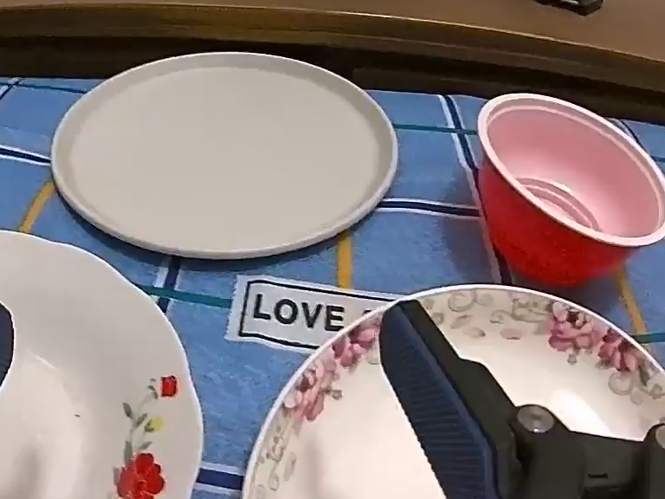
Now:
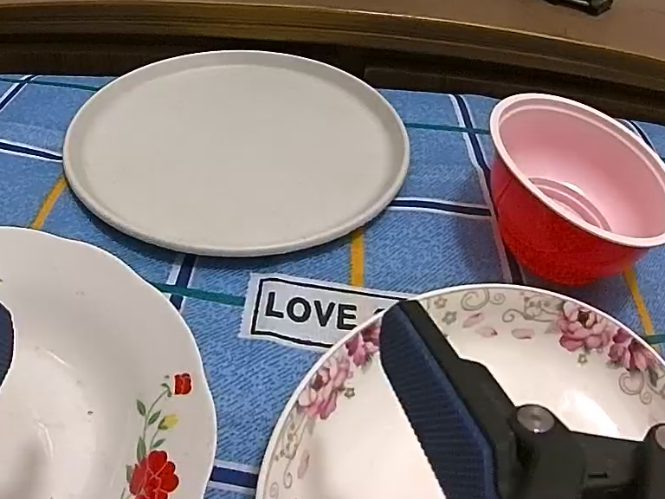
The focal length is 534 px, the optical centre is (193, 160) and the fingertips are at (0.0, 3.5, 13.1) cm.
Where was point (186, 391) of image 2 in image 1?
[172, 393]
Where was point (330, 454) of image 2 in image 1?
[321, 456]
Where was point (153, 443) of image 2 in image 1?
[140, 445]
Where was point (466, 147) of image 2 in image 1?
[455, 148]
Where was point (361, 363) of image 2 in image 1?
[348, 365]
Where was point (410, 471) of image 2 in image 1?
[403, 473]
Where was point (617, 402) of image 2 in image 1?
[608, 402]
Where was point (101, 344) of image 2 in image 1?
[88, 347]
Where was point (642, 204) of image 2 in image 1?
[632, 203]
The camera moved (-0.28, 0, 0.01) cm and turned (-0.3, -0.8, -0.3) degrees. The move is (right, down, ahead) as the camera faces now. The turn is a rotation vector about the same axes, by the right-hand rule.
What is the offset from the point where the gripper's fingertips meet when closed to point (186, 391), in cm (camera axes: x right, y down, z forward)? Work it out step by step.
Same point in image 1: (172, 393)
Lens distortion: too large to triangulate
Depth by eye ≈ 16.6 cm
Right of the camera ≈ -0.2 cm
Down from the camera ≈ 7.7 cm
From the fingertips = (right, down, depth) - fingertips = (-0.2, 7.7, 16.6) - (0.0, 3.5, 13.1) = (-0.2, 4.2, 3.5) cm
Between the fingers? no
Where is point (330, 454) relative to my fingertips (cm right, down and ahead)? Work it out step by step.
Same point in image 1: (321, 456)
Lens distortion: too large to triangulate
Depth by eye ≈ 15.7 cm
Right of the camera ≈ 4.6 cm
Down from the camera ≈ 10.0 cm
From the fingertips = (right, down, depth) - fingertips = (4.6, 10.0, 15.7) - (0.0, 3.5, 13.1) = (4.6, 6.5, 2.6) cm
Between the fingers? no
